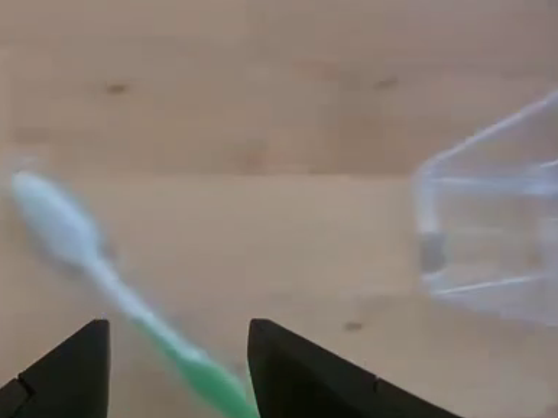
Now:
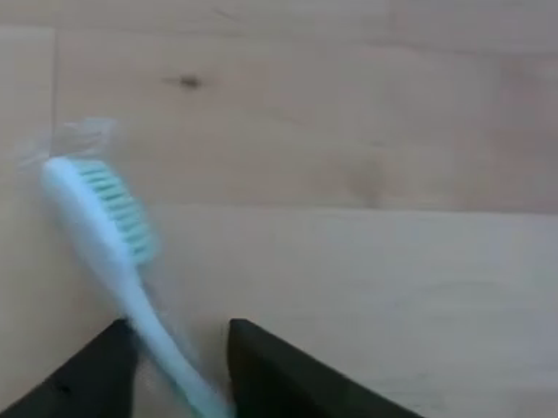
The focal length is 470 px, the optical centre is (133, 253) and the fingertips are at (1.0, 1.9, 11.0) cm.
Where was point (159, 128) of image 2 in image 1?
[93, 122]
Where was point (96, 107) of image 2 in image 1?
[43, 112]
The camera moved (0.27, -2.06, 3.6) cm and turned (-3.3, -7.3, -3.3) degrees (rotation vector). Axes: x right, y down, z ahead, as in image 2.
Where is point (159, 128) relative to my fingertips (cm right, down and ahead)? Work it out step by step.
Same point in image 1: (93, 122)
Lens distortion: small
Without the rotation = (93, 122) rotated by (3.3, 7.3, 3.3) degrees = (161, 92)
Shift in y = 92 − 128 = -36 px
Pixels from centre = 92 − 253 = -161 px
Depth = (focal length × move down − pixels from centre × move ahead) ÷ shift = (470 × (-2.06) − (-161) × 3.6) ÷ (-36) = (-968.2 − (-579.6)) ÷ (-36) = -388.6 ÷ (-36) = 10.8 cm
Right of the camera = (x − centre x) × depth ÷ focal length = (159 − 133) × 10.8 ÷ 470 = 0.6 cm
Down from the camera = (y − centre y) × depth ÷ focal length = (128 − 253) × 10.8 ÷ 470 = -2.9 cm
Offset = (right, down, depth) − fingertips = (0.6, -2.9, 10.8) − (1.0, 1.9, 11.0) = (-0.4, -4.8, -0.2) cm
Would closing now pinch that exact spot? no
